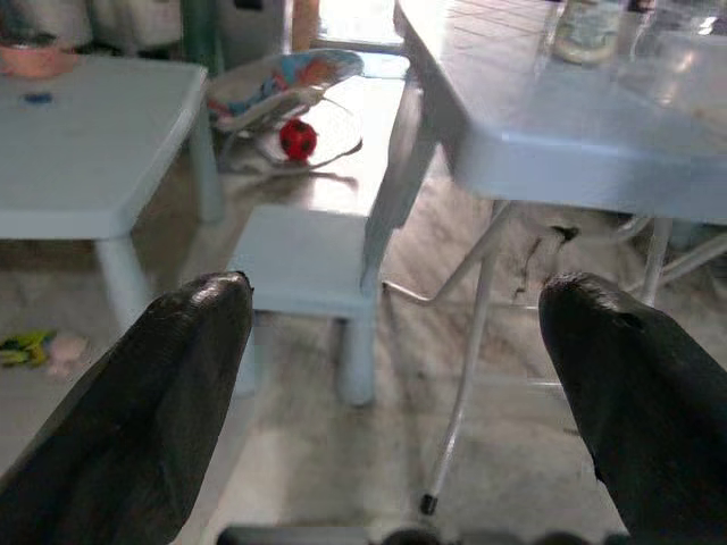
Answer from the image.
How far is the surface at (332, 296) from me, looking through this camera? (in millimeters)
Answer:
810 millimeters
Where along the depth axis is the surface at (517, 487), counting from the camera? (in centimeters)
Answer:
86.5 centimeters
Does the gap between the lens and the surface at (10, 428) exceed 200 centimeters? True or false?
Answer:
False
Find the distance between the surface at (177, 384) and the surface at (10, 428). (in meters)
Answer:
1.019 meters
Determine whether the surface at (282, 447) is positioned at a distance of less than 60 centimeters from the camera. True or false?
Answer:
False
